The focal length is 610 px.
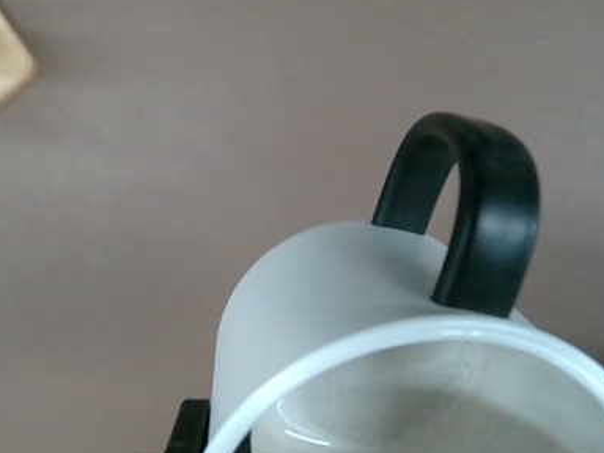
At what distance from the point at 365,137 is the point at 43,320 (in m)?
0.294

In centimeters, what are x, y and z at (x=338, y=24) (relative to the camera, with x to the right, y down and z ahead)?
(2.7, -14.9, 45.1)

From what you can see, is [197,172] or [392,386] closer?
[392,386]

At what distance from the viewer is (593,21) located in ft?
1.453

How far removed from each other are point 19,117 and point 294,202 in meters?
0.230

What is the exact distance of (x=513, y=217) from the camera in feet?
0.387

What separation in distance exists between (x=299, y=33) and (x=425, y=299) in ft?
1.192

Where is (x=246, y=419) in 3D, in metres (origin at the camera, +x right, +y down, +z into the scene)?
(-0.011, 0.037, 0.117)

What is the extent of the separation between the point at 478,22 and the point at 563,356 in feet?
1.236

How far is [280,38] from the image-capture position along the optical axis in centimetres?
45.4

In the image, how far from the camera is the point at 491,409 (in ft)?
0.608

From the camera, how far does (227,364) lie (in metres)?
0.142

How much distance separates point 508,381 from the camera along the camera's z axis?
7.01 inches

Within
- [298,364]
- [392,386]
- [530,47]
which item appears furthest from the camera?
[530,47]

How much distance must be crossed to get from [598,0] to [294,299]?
406 mm

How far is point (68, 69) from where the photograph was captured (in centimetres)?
46.4

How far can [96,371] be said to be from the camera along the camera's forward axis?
1.571ft

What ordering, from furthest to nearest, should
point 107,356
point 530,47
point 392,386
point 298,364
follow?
1. point 107,356
2. point 530,47
3. point 392,386
4. point 298,364

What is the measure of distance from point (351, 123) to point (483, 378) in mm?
293

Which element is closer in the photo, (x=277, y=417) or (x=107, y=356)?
(x=277, y=417)

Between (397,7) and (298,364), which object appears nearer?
(298,364)

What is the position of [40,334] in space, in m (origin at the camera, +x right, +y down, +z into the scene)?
(-0.213, 0.088, 0.479)

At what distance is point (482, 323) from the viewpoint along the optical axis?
0.381ft
